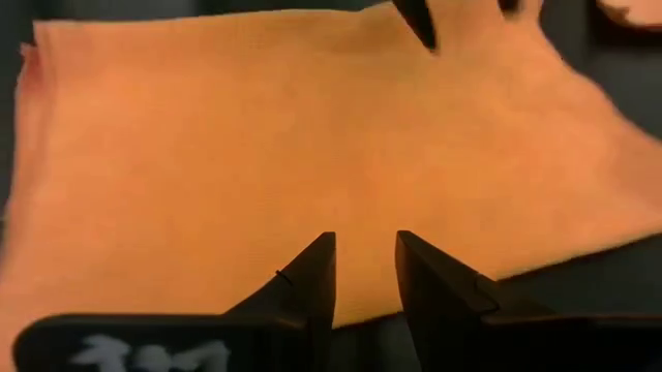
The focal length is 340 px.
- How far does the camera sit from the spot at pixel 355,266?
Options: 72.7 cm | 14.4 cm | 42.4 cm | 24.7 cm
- 14.4 cm
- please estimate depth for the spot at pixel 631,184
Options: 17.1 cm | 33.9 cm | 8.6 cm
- 17.1 cm
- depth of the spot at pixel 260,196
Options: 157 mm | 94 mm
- 157 mm
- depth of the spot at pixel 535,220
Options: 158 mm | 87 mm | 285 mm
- 158 mm
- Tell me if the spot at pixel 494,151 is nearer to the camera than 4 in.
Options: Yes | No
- No
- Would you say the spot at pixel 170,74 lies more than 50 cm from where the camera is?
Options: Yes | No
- No
